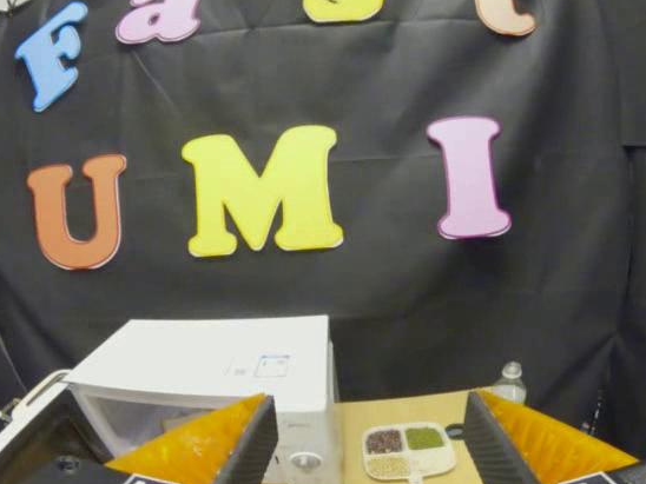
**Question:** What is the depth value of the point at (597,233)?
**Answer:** around 75.3 cm

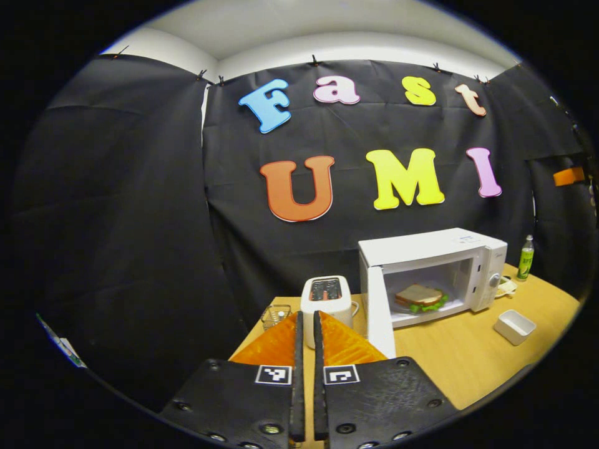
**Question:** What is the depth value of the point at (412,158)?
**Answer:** around 72.3 cm

